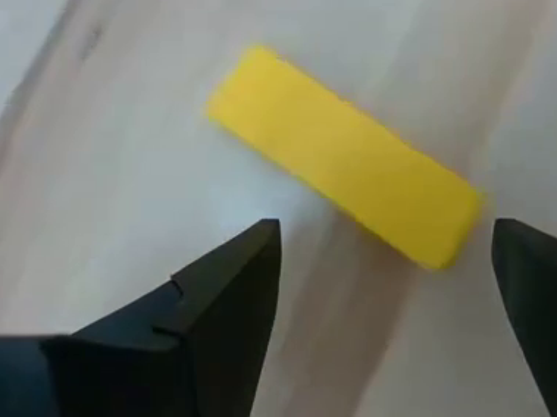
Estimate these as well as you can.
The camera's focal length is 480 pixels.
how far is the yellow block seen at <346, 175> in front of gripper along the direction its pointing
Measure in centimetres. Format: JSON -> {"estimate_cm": 1.8}
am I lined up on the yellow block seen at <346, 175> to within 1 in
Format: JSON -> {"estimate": true}
